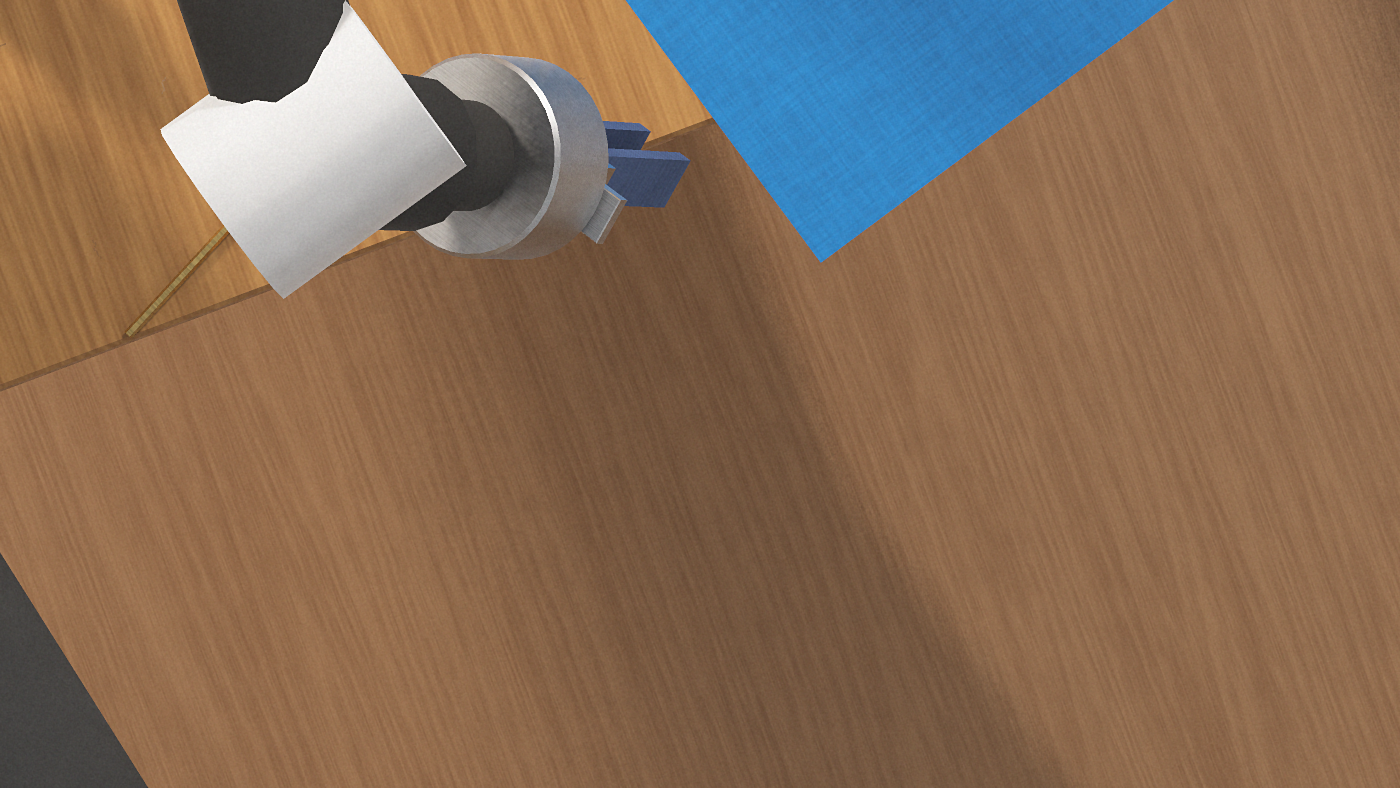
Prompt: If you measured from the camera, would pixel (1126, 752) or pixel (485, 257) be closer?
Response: pixel (485, 257)

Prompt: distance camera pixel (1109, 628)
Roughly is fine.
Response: around 3.3 m

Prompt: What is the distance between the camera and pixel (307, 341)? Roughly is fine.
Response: around 3.3 m

